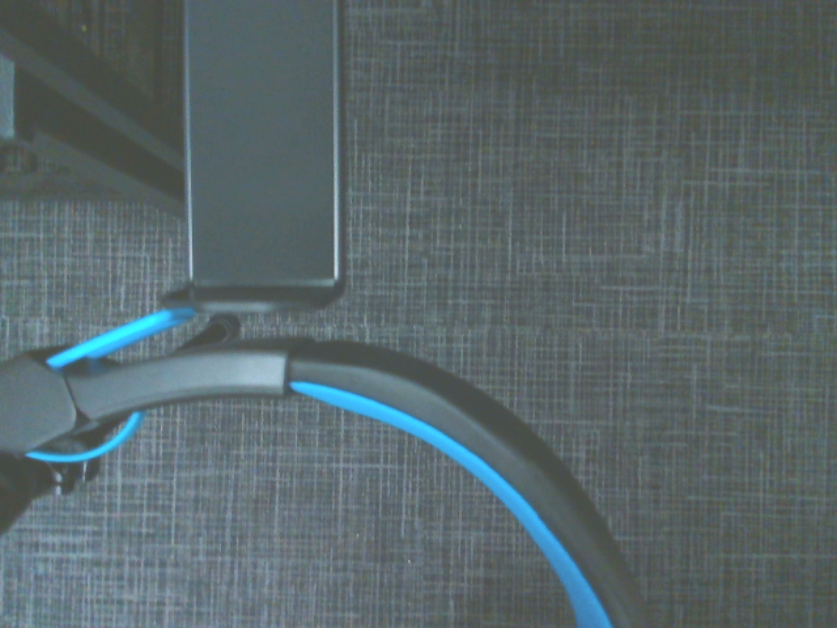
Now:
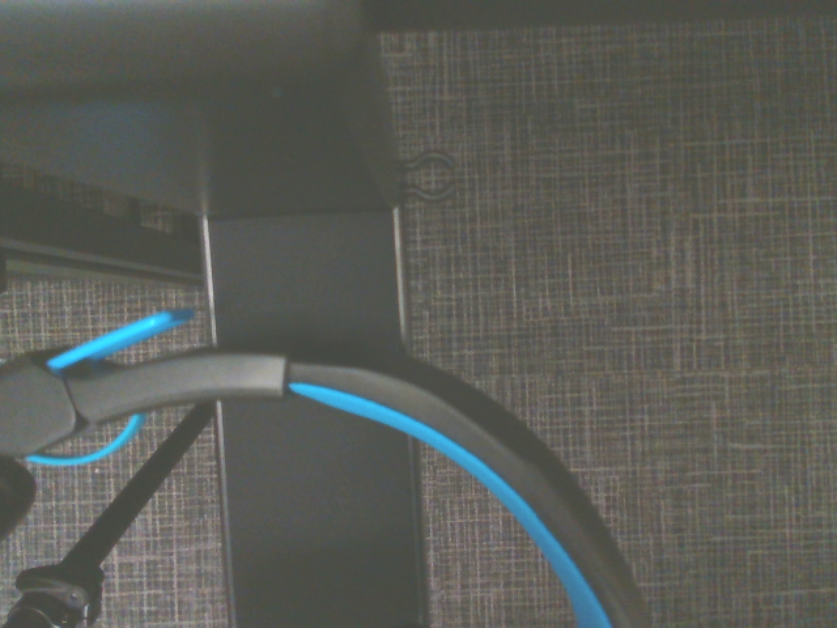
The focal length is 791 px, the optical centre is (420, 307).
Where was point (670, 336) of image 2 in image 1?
[656, 298]
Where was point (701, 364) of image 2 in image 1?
[685, 326]
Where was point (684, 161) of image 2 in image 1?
[680, 129]
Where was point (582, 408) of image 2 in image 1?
[568, 363]
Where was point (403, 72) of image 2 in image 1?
[415, 28]
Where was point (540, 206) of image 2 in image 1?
[539, 164]
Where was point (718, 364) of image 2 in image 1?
[701, 327]
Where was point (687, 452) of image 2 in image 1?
[667, 410]
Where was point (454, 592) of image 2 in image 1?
[433, 531]
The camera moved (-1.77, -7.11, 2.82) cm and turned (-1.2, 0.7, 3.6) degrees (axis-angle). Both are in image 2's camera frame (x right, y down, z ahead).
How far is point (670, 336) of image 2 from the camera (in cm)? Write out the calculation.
In image 1: (656, 298)
Lens distortion: small
With the camera's turn undone = (656, 298) rotated by (1.2, -0.7, -3.6) degrees = (644, 267)
Shift in y = 267 - 336 = -69 px
Pixels from centre = 267 - 307 = -40 px
Depth = (focal length * move down - pixels from centre * move ahead) / shift = (791 * (-7.11) - (-40) * 2.82) / (-69) = (-5624.01 - (-112.8)) / (-69) = -5511.21 / (-69) = 79.9 cm
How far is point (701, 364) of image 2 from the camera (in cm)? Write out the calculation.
In image 1: (685, 326)
Lens distortion: small
With the camera's turn undone = (685, 326) rotated by (1.2, -0.7, -3.6) degrees = (674, 293)
Shift in y = 293 - 364 = -71 px
Pixels from centre = 293 - 307 = -14 px
Depth = (focal length * move down - pixels from centre * move ahead) / shift = (791 * (-7.11) - (-14) * 2.82) / (-71) = (-5624.01 - (-39.48)) / (-71) = -5584.53 / (-71) = 78.7 cm
